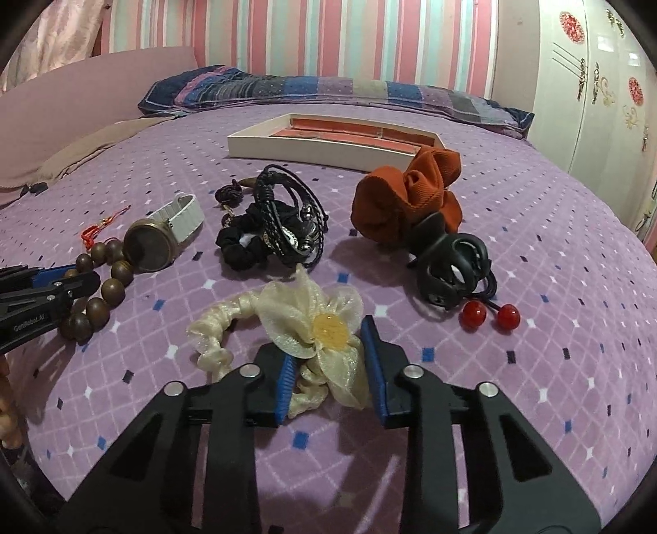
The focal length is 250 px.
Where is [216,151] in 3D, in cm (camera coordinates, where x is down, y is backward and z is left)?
(-19.9, -39.6, 20.1)

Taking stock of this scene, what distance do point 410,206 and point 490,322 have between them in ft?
0.290

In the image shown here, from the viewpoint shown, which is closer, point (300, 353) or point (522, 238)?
point (300, 353)

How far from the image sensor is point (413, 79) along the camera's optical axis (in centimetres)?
135.5

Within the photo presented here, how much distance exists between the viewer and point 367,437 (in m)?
0.093

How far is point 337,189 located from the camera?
26.2cm

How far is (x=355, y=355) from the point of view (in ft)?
0.334

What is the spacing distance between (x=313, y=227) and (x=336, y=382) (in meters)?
0.116

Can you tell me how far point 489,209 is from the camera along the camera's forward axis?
260 mm

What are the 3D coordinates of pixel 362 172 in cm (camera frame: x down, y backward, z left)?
(-11.6, -31.5, -4.5)

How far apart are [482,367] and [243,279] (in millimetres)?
151

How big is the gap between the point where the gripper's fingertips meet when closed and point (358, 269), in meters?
0.053

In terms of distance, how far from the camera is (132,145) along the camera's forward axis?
56.6cm

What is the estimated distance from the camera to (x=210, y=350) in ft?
0.337

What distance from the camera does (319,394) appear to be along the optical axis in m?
0.099

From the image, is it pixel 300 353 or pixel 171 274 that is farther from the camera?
pixel 171 274

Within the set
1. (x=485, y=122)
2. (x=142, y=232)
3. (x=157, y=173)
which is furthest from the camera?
(x=485, y=122)

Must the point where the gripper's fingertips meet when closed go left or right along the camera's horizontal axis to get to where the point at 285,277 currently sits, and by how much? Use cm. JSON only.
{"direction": "left", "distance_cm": 2.8}

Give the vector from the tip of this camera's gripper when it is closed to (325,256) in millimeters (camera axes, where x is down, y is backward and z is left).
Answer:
(-40, -47, 3)

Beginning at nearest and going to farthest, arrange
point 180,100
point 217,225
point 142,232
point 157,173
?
point 142,232 → point 217,225 → point 157,173 → point 180,100

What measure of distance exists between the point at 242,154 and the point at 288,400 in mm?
366

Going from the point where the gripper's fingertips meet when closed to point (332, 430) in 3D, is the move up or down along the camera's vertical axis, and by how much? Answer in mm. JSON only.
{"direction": "down", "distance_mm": 39}

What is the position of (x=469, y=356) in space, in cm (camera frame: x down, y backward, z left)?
(5.1, -11.5, -7.7)

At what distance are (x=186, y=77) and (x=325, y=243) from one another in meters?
1.764

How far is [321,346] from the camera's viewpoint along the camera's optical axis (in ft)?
0.330

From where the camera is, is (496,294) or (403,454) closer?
(403,454)

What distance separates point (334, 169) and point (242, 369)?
29.2cm
